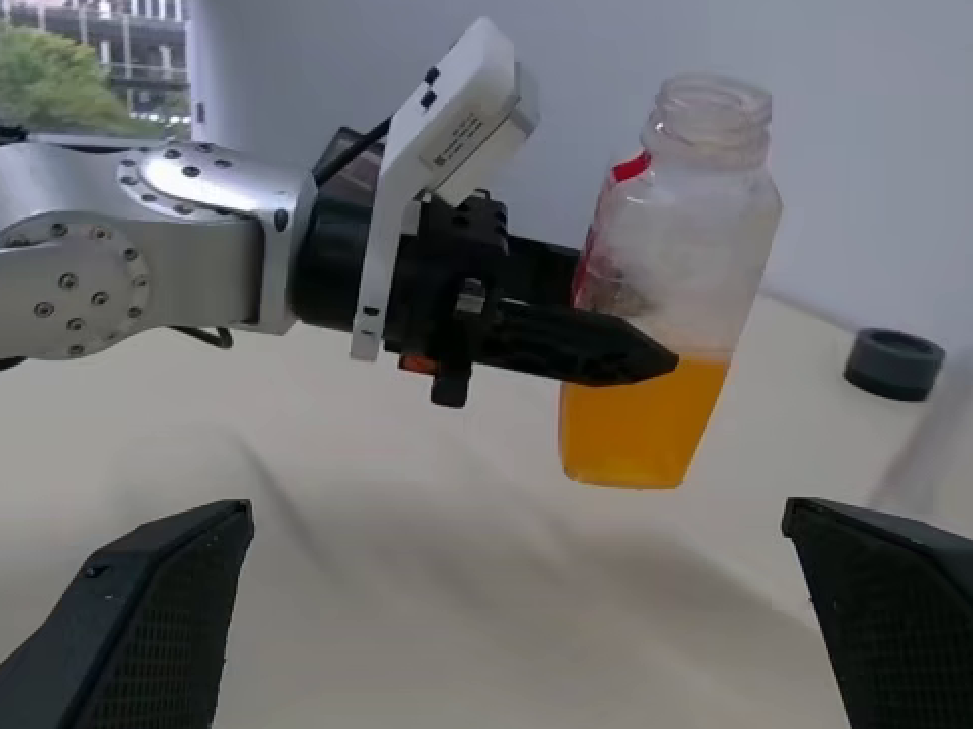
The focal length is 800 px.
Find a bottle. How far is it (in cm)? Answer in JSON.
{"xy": [687, 212], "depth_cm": 26.8}
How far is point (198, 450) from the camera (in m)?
0.422
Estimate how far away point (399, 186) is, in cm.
26.3
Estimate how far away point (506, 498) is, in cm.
40.9
